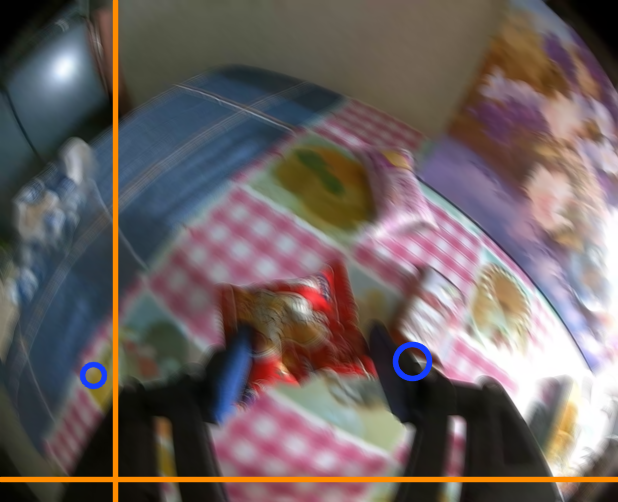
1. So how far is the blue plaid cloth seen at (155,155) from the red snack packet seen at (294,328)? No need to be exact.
about 27 centimeters
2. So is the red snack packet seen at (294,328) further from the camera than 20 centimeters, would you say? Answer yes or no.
no
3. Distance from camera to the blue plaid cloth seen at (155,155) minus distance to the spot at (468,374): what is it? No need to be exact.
about 6 centimeters
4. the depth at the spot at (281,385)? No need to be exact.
about 15 centimeters
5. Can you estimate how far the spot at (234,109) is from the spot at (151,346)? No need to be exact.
about 31 centimeters
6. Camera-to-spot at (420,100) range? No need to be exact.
about 26 centimeters
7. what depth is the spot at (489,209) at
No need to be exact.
about 21 centimeters
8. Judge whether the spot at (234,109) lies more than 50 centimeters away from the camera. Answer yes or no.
no
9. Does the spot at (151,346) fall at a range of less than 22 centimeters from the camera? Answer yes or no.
yes
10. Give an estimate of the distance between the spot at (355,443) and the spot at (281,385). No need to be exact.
about 7 centimeters
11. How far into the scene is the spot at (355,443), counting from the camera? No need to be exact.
about 14 centimeters
